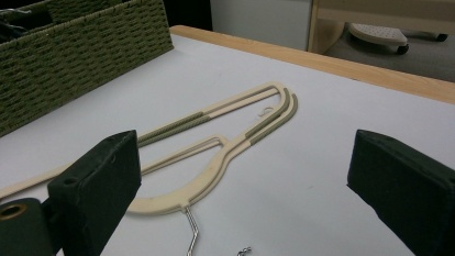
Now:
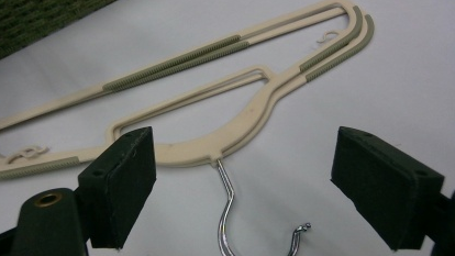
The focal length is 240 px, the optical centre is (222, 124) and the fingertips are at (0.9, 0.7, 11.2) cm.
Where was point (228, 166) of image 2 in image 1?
[194, 212]
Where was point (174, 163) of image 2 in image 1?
[153, 211]
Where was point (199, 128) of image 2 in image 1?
[173, 183]
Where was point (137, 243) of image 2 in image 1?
out of view
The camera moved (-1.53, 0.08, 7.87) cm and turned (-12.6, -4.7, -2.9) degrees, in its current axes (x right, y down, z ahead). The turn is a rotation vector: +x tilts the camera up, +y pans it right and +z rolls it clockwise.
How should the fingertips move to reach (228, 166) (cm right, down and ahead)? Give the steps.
Same point in image 1: (194, 212)
Lens distortion: small
Corrected for the turn = (194, 212) rotated by (12.6, 4.7, 2.9) degrees = (212, 154)
Disparity in x = 212 - 228 = -16 px
Pixels from centre = 212 - 222 = -10 px
Depth = (focal length * move right - pixels from centre * move ahead) / disparity = (240 * (-1.53) - (-10) * 7.87) / (-16) = (-367.2 - (-78.7)) / (-16) = -288.5 / (-16) = 18.0 cm
Right of the camera = (x - centre x) * depth / focal length = (228 - 222) * 18.0 / 240 = 0.5 cm
Down from the camera = (y - centre y) * depth / focal length = (166 - 124) * 18.0 / 240 = 3.1 cm
From the fingertips = (right, down, depth) - fingertips = (0.5, 3.1, 18.0) - (0.9, 0.7, 11.2) = (-0.4, 2.4, 6.8) cm
Is that point where the fingertips would close? no
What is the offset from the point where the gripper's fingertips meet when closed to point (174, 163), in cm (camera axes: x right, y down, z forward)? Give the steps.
Same point in image 1: (153, 211)
Lens distortion: small, but the parallax is too slight for a reliable depth
Depth: about 17.7 cm
Right of the camera = (x - centre x) * depth / focal length = (174 - 222) * 17.7 / 240 = -3.5 cm
Down from the camera = (y - centre y) * depth / focal length = (163 - 124) * 17.7 / 240 = 2.9 cm
From the fingertips = (right, down, depth) - fingertips = (-3.5, 2.9, 17.7) - (0.9, 0.7, 11.2) = (-4.4, 2.2, 6.5) cm
Is that point where the fingertips would close? no
